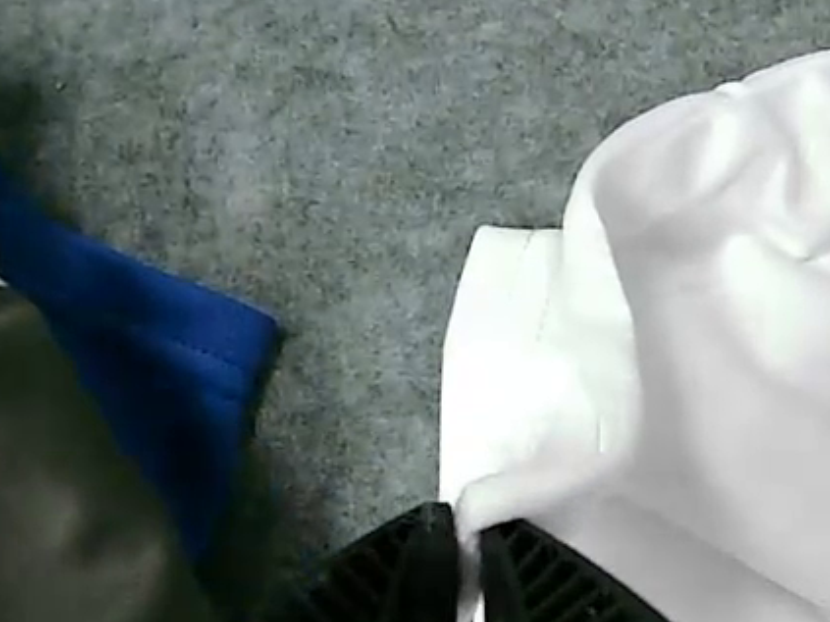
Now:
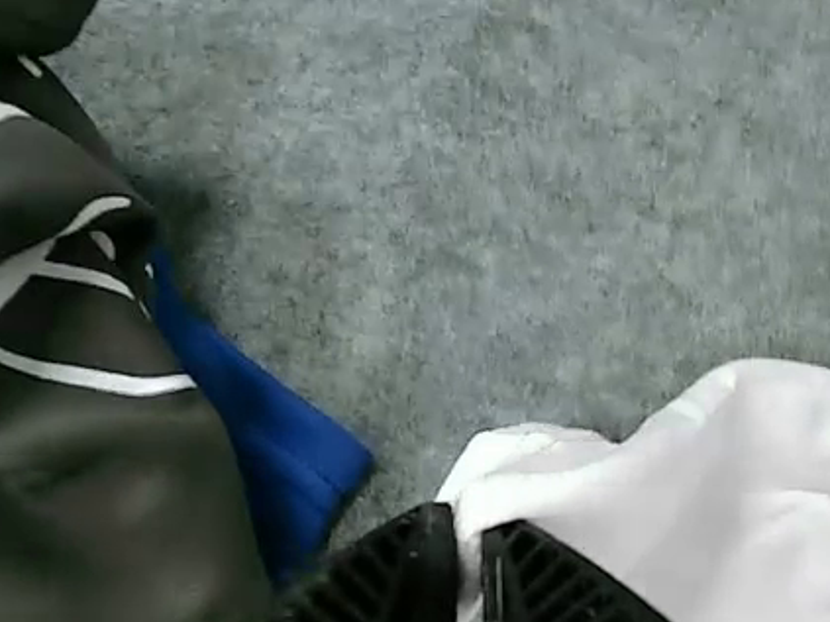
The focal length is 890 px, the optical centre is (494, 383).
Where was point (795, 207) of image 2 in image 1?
out of view
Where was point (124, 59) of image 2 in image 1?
out of view
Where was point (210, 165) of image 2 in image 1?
[27, 51]
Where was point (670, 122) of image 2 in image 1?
out of view
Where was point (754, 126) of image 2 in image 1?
out of view
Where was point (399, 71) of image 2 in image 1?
out of view
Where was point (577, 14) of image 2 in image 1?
out of view
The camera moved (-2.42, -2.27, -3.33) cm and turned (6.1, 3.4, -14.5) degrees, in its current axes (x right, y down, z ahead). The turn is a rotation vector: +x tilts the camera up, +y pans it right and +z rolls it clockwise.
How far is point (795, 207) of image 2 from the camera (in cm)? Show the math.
In image 1: out of view, so can't triangulate
Depth ≈ 22.8 cm
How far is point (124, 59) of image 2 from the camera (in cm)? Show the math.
In image 1: out of view, so can't triangulate
Depth ≈ 25.8 cm
